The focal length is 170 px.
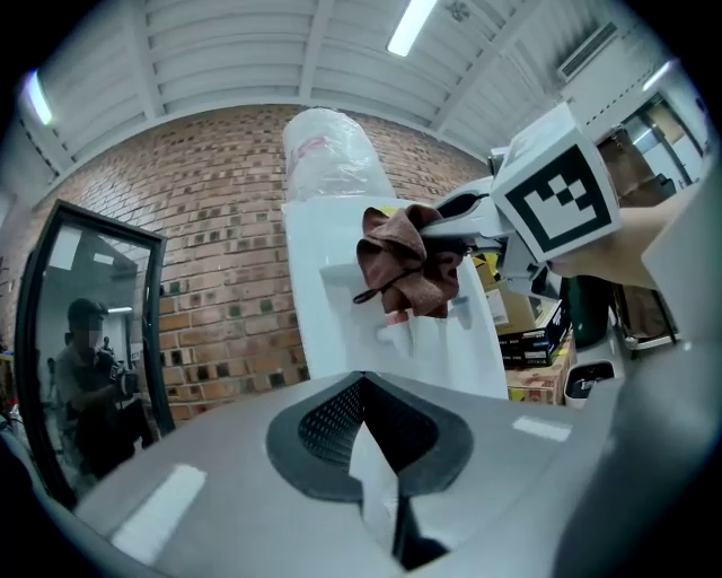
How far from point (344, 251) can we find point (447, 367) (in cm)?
22.0

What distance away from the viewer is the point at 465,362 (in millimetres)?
236

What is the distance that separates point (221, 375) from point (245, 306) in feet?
0.767

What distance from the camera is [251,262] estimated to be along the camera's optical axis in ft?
1.775

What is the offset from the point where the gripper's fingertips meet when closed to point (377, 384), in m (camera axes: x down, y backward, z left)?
(0.000, 0.023, -0.002)

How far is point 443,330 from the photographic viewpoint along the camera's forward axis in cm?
24.2

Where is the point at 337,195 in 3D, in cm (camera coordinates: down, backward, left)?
(-12.1, -21.0, 2.8)

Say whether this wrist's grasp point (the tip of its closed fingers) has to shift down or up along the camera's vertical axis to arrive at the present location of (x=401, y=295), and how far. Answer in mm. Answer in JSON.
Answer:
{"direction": "up", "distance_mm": 46}

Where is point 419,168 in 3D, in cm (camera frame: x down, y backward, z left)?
(-89.1, -109.2, -45.1)

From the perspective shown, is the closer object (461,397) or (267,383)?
(461,397)

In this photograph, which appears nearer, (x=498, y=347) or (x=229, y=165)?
(x=498, y=347)

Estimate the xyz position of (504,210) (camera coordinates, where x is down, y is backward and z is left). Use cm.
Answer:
(-4.6, -7.9, -8.8)

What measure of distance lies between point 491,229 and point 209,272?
0.724 m

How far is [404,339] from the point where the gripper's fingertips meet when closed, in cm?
6.3

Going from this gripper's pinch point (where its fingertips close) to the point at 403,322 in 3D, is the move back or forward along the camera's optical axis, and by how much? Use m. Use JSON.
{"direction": "forward", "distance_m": 0.052}

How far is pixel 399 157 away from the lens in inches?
41.63

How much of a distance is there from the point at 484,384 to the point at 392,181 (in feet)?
3.483

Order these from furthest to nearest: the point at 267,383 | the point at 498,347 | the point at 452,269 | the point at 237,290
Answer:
the point at 237,290 > the point at 267,383 > the point at 498,347 > the point at 452,269

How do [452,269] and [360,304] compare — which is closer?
[452,269]

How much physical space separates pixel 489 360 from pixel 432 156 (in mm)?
1751

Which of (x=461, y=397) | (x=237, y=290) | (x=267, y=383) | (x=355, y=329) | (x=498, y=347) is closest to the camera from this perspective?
(x=461, y=397)

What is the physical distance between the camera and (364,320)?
0.206 m

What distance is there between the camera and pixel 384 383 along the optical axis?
88 millimetres

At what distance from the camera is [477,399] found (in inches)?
2.42

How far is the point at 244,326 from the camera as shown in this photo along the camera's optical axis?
1.564 feet

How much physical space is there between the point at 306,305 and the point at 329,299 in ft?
0.135

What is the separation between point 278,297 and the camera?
540mm
